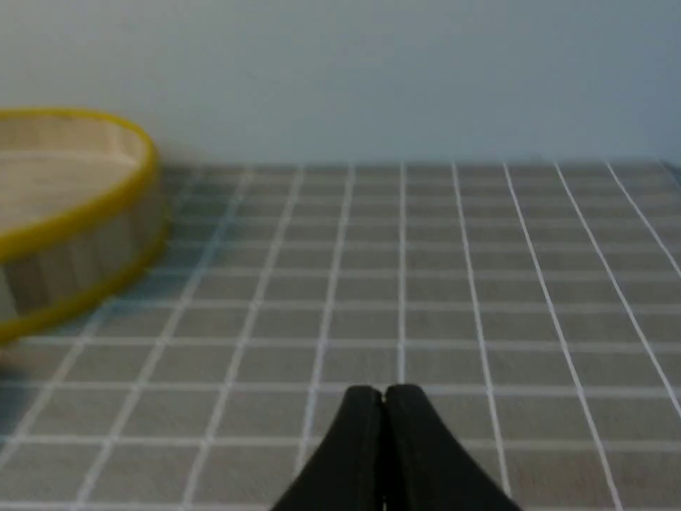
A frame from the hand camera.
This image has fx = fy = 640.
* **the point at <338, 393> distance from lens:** 341 mm.
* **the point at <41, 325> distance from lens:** 394 mm.
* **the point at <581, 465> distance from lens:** 293 mm.
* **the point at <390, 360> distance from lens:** 362 mm.
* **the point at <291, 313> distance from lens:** 405 mm.
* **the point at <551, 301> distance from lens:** 405 mm.
